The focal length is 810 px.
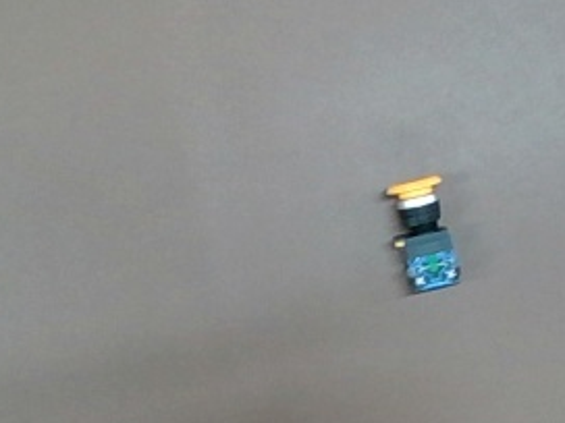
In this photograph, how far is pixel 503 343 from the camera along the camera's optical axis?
57.3 cm

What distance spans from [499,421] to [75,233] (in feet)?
1.121

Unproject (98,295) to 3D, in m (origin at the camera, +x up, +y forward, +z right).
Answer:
(-0.063, 0.602, -0.135)

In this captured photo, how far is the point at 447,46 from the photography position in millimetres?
576

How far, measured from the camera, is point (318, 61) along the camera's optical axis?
0.586 meters

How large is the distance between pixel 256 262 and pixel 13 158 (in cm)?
19.3

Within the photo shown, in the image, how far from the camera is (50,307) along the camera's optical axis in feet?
1.987

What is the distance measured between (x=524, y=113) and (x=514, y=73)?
0.095ft

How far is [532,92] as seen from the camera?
0.570 meters

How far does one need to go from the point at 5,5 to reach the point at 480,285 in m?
0.398

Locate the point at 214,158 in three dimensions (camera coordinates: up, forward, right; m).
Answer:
(0.037, 0.593, -0.048)

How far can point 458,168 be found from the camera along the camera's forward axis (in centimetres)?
57.6

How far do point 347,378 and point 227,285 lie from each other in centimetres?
11.2

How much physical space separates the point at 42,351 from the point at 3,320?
0.122 feet

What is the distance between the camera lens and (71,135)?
0.603 meters

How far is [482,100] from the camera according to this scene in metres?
0.574

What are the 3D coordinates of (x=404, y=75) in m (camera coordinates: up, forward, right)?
(0.096, 0.580, 0.087)

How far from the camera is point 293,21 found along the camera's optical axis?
0.587 m
